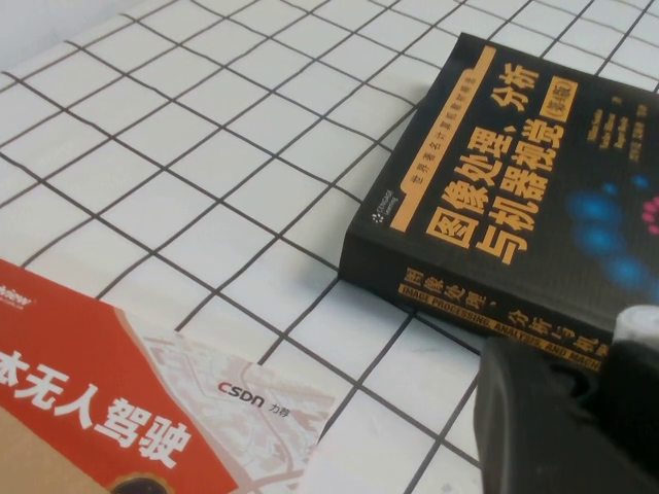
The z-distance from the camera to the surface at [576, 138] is 32.2 centimetres.
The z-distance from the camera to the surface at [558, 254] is 26.8 centimetres.
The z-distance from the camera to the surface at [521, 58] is 36.7 centimetres.
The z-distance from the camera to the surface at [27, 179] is 31.7 centimetres.
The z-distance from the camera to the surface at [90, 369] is 23.1 centimetres.
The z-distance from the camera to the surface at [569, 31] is 46.1 centimetres.
